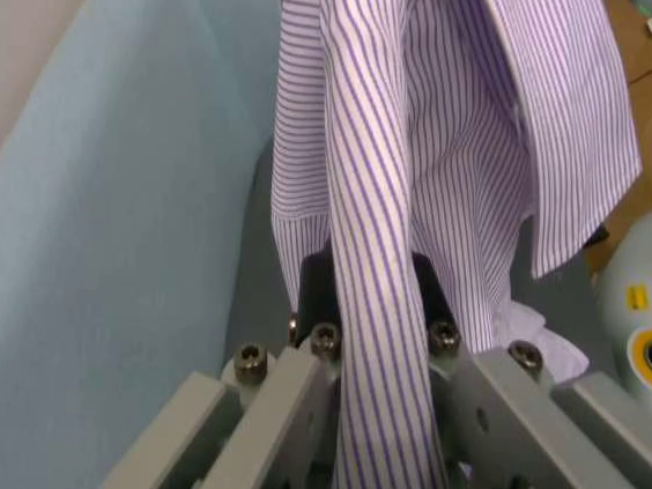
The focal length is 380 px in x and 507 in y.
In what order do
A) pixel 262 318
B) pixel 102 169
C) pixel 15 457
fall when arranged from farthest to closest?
pixel 262 318
pixel 102 169
pixel 15 457

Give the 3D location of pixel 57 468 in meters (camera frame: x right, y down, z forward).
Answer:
(-0.285, 0.178, 0.387)

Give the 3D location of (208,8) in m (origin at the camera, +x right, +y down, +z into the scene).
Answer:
(-0.218, -0.327, 0.690)

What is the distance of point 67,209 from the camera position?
441 millimetres

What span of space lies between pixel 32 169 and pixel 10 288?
11.4 cm

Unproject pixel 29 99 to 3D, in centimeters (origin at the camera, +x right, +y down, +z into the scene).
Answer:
(-37.4, -13.7, 46.5)

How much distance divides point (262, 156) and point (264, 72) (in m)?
0.18

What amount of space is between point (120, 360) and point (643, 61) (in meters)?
1.64

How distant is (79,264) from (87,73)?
204mm

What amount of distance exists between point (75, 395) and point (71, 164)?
0.687 feet

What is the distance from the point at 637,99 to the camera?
1.19m

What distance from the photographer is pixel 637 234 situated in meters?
0.77

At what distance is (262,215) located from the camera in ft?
2.67

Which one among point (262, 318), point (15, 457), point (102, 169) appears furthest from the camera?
point (262, 318)

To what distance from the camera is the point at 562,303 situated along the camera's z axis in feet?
1.89

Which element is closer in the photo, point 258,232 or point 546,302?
point 546,302

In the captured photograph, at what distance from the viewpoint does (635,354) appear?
0.66 m

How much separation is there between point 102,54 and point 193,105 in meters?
0.17

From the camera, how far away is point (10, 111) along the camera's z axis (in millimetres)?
450

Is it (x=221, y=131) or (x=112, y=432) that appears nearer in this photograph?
(x=112, y=432)

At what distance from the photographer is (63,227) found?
1.420 feet

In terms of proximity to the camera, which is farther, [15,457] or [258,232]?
[258,232]

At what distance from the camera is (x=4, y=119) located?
442mm
